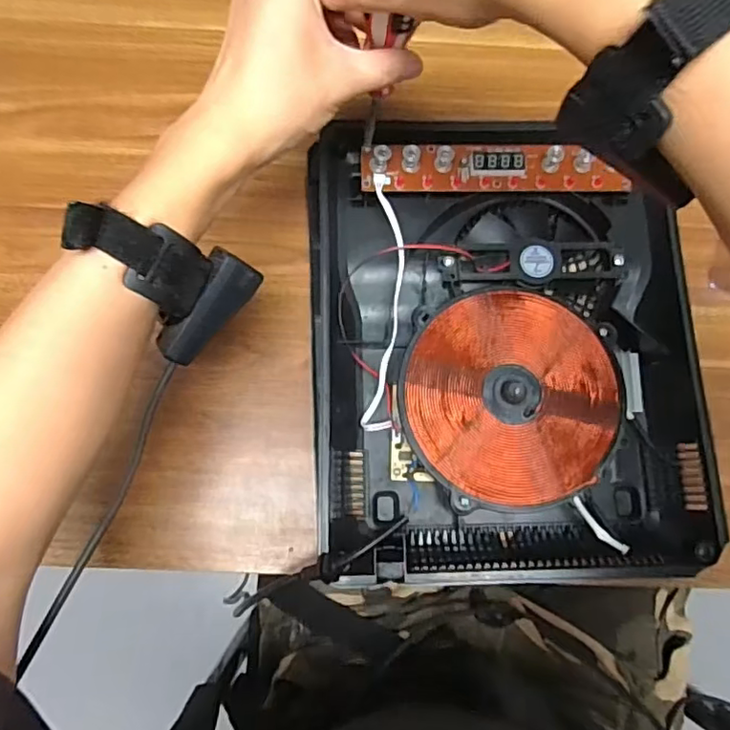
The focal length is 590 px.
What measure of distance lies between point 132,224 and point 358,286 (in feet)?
0.691

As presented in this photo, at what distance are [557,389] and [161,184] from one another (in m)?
0.290

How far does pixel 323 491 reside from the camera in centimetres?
40.0

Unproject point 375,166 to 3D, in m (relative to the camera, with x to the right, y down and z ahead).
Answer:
(0.008, -0.154, 0.455)

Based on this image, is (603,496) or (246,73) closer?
(246,73)

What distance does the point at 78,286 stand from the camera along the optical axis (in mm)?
270

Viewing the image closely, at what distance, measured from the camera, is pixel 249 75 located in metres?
0.295

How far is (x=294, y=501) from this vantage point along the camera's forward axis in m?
0.451

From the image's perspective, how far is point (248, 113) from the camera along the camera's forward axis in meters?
0.296

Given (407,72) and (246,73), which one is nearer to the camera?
(246,73)

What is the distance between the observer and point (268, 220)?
0.492m

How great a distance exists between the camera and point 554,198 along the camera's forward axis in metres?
0.472

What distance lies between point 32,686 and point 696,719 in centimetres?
64.9

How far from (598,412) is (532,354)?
0.061 m

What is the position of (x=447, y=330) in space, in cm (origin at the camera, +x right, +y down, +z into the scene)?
(6.0, -2.5, 42.6)

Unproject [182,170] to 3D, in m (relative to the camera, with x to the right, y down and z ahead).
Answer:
(-0.089, -0.095, 0.288)

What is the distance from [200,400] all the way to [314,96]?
0.825 feet

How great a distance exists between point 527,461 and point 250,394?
21.5 cm

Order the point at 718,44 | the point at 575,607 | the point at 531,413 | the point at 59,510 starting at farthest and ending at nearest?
the point at 575,607 > the point at 531,413 > the point at 59,510 > the point at 718,44

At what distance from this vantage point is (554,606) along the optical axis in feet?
2.012

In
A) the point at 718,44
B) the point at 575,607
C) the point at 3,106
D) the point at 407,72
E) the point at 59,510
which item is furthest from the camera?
the point at 575,607

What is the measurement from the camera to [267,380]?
0.468m

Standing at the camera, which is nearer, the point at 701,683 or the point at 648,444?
the point at 648,444
